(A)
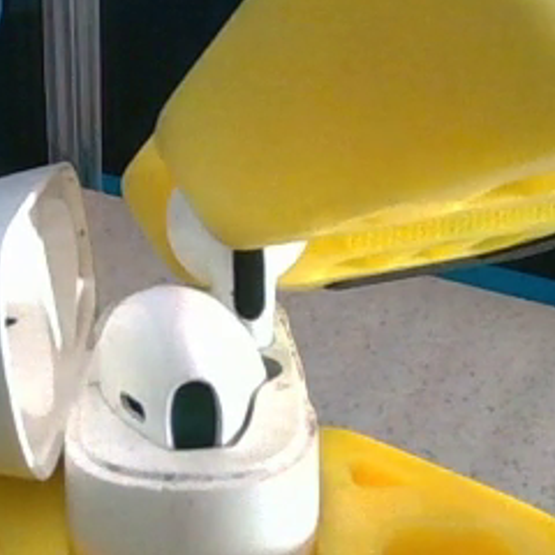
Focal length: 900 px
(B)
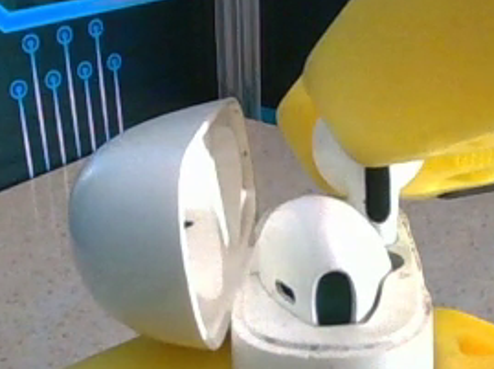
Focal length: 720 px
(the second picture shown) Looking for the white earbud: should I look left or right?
right

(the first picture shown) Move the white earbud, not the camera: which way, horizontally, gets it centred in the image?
right

